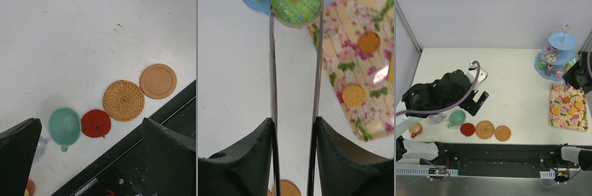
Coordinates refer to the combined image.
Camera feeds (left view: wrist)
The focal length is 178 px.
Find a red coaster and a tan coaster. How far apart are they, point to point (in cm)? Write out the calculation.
Red coaster: pixel (96, 123), depth: about 48.4 cm
Tan coaster: pixel (158, 80), depth: about 45.1 cm
Difference across the image: about 19.5 cm
Depth difference = 48.4 - 45.1 = 3.3 cm
Straight-line distance = sqrt(difference across the image^2 + depth difference^2) = sqrt(19.5^2 + 3.3^2) = 19.8 cm
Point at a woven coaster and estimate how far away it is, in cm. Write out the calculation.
Location: (123, 100)
Edge pixels: (109, 86), (138, 115)
Apparent span = sqrt((138 - 109)^2 + (115 - 86)^2) = 41 px
Physical span: about 10.8 cm
Depth = focal length * physical span / apparent span = 178 * 10.8 / 41 = 46.9 cm
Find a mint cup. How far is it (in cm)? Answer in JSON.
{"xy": [64, 125], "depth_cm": 49.1}
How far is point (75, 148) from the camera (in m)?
0.497
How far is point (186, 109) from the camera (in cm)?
45.2
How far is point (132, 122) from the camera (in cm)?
47.0
